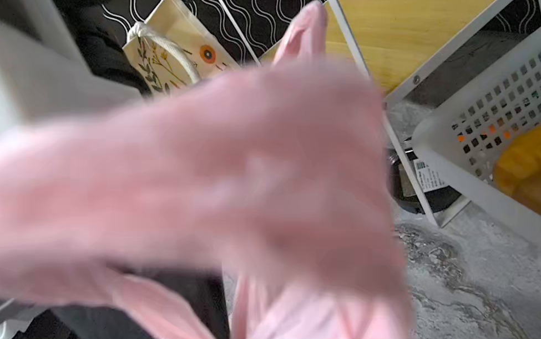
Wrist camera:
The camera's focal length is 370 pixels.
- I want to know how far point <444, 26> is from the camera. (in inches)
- 13.8 in
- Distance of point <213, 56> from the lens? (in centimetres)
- 52.9 cm
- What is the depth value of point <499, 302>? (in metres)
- 0.337 m
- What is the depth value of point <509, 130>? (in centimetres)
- 38.2 cm
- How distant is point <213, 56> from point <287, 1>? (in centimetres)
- 31.8 cm
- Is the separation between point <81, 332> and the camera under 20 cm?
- Yes
